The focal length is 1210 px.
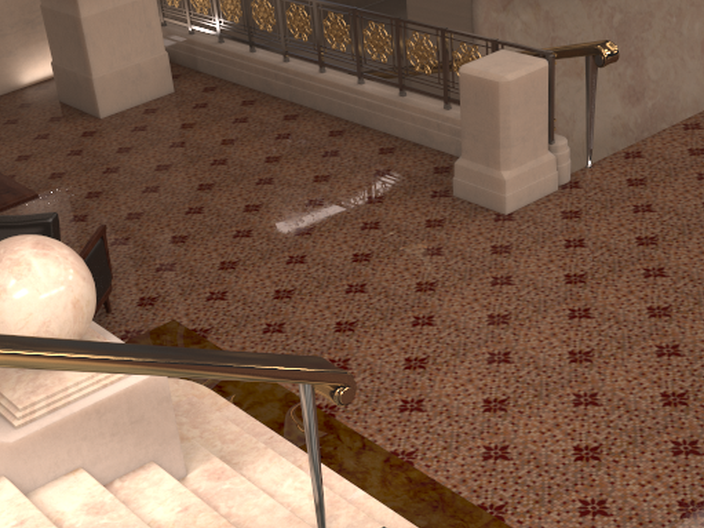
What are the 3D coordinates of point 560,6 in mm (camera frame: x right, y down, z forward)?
(2054, -2539, 12858)

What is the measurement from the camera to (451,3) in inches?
549

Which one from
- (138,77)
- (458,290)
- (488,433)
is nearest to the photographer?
(488,433)

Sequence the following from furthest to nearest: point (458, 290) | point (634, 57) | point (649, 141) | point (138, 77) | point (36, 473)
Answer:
point (634, 57) → point (138, 77) → point (649, 141) → point (458, 290) → point (36, 473)

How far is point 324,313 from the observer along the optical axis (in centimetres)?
654

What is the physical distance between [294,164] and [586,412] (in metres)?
3.50

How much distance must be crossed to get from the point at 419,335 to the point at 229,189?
94.1 inches

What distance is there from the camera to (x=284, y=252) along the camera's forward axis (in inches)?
285

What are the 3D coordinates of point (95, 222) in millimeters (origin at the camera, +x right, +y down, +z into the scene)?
(-1668, -272, 7891)

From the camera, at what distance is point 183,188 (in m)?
8.25

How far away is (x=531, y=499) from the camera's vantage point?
499 cm

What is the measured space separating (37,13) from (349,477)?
6.64m

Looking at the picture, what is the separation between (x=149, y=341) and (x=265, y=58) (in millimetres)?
3828

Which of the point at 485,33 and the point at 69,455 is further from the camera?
the point at 485,33

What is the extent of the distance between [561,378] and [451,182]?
7.80 ft

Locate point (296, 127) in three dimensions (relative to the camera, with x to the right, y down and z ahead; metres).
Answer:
(-0.41, -0.98, 9.03)

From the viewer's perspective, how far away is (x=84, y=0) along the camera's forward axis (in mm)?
9303

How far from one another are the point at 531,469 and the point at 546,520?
34cm

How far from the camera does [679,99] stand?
12105 mm

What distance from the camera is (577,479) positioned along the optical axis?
5091 mm

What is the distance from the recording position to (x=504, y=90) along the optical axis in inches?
280

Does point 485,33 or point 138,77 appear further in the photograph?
point 485,33
